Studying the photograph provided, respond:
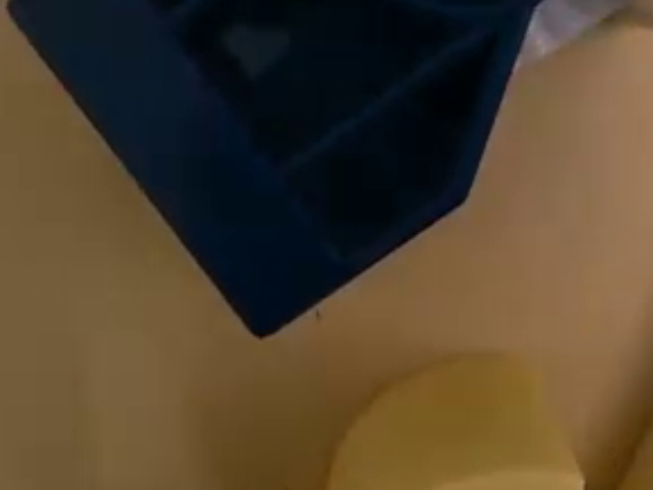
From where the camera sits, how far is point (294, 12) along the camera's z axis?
0.064 m

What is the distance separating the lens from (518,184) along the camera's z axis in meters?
0.096

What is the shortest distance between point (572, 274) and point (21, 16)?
0.205 ft

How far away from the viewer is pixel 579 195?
0.096 m

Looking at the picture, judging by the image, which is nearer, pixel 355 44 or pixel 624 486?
pixel 355 44

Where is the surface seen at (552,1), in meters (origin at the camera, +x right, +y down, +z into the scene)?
(0.017, -0.018, 0.066)

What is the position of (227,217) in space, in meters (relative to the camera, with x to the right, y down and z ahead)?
(-0.008, -0.002, 0.067)

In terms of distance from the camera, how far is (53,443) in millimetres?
107

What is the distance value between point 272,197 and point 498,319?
0.042 meters

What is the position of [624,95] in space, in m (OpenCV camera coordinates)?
(0.031, -0.016, 0.094)

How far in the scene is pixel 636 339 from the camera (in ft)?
0.323

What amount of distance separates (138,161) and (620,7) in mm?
38

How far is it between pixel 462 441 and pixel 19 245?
5.6 centimetres

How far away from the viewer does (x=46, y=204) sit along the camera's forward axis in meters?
0.101

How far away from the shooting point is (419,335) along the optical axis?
0.100m

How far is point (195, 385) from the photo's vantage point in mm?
104

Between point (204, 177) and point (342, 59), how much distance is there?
13 millimetres

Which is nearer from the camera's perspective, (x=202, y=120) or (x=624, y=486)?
(x=202, y=120)

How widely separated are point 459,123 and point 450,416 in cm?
3.3

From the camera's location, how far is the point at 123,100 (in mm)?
66

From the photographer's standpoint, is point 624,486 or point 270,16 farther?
point 624,486
